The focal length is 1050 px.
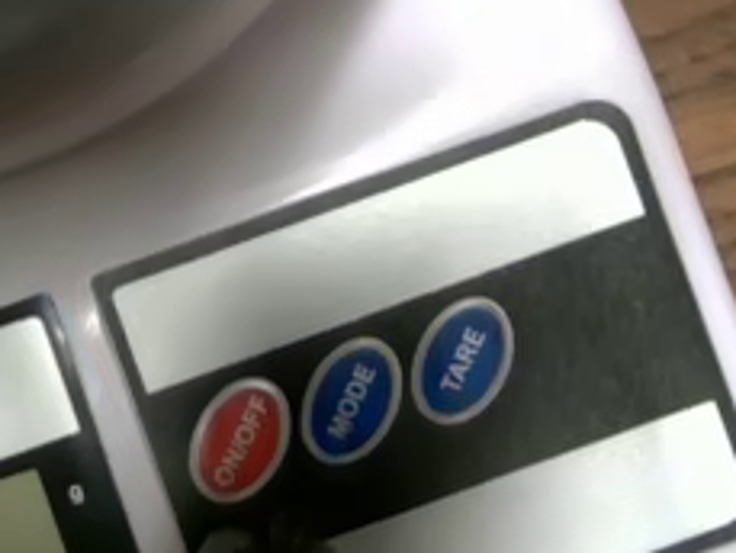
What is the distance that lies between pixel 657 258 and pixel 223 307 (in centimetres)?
5.3

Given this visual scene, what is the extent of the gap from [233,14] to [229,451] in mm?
53

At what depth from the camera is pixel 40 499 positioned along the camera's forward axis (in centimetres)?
12.4

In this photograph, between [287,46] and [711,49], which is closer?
[287,46]

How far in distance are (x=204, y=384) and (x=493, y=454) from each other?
3.6 cm

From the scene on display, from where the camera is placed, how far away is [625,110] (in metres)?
0.129

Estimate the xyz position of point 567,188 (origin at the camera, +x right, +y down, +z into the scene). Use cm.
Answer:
(2.4, -1.1, 12.9)

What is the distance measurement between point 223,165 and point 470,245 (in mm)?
31

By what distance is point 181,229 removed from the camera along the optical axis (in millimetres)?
125

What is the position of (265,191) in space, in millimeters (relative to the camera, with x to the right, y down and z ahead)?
(-13, -10, 126)

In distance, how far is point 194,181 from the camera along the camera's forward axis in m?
0.126

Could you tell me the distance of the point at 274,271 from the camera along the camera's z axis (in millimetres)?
126

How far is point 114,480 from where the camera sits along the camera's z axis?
0.125 metres

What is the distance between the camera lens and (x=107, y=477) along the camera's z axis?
125mm

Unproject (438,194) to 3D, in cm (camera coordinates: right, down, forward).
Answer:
(0.8, -1.0, 12.8)

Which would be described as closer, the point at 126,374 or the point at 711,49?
the point at 126,374

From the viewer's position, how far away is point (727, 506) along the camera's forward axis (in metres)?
0.130

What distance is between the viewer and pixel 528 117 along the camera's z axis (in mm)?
129

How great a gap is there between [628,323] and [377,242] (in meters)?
0.032

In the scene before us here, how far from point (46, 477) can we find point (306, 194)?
0.046 meters
